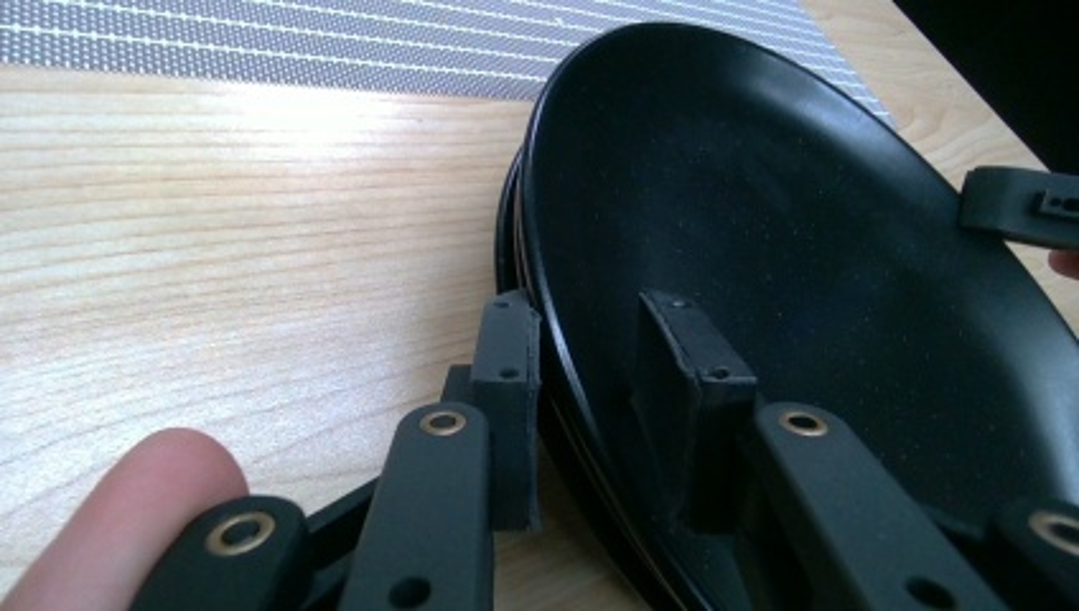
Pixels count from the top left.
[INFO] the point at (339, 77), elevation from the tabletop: 0mm
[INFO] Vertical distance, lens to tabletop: 130mm
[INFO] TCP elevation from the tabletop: 42mm
